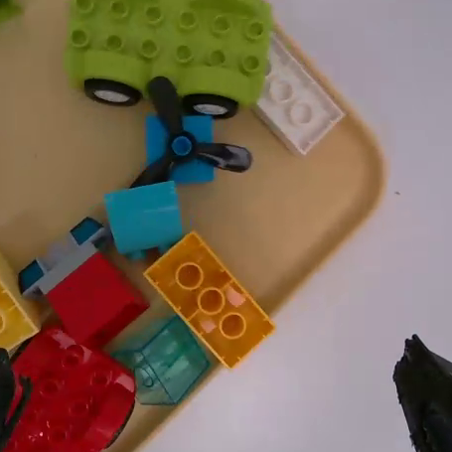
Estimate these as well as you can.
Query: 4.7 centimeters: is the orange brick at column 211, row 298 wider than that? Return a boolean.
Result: False
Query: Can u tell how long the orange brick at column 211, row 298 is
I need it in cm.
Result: Around 6.4 centimeters.
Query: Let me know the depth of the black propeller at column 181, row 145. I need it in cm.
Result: Around 17.9 centimeters.
